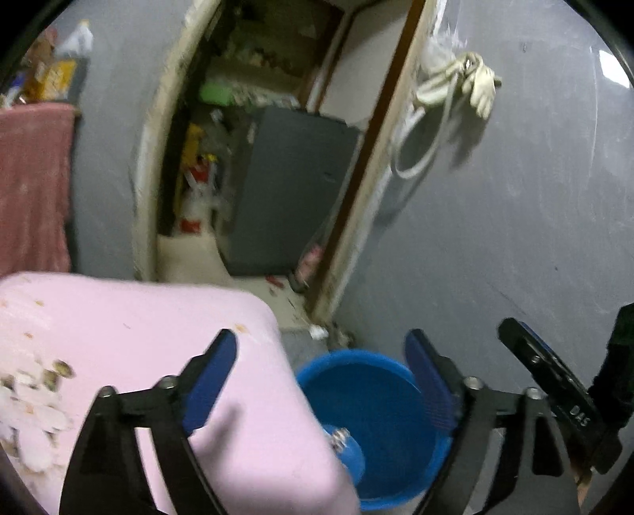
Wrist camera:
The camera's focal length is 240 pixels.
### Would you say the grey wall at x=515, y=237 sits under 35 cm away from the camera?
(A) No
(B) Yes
(A)

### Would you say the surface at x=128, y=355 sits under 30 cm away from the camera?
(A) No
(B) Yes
(B)

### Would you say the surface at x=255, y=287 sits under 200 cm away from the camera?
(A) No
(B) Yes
(B)

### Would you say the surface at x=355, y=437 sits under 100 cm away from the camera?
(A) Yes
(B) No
(A)

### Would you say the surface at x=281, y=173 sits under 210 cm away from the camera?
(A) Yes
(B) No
(A)

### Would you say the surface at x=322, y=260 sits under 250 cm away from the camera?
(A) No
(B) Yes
(B)

